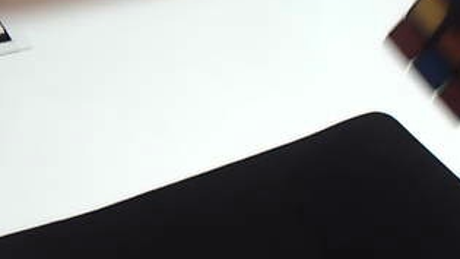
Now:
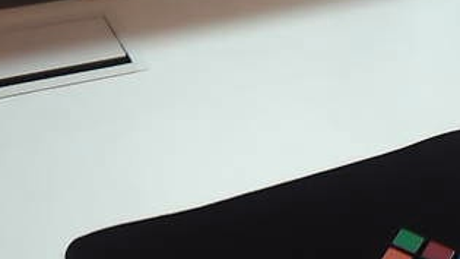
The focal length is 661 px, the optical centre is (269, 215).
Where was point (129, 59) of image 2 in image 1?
[8, 36]
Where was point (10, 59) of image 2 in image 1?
out of view
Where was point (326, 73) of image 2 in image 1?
[230, 52]
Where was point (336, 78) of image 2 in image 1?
[241, 57]
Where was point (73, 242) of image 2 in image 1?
out of view
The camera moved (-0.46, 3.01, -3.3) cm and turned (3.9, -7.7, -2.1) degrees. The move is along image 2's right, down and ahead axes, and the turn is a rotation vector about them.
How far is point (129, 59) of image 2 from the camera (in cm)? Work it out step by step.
Match in image 1: (8, 36)
Lens distortion: small
Without the rotation = (8, 36) rotated by (-3.9, 7.7, 2.1) degrees = (115, 83)
Parallax in y = 83 - 59 = 24 px
Pixels from centre = 83 - 215 = -132 px
Depth = (focal length × move down - pixels from centre × move ahead) / parallax = (661 × 3.01 - (-132) × (-3.3)) / 24 = (1989.61 - 435.6) / 24 = 1554.01 / 24 = 64.8 cm
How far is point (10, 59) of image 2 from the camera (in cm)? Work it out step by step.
Match in image 1: out of view, so can't triangulate
Depth by eye ≈ 62.3 cm
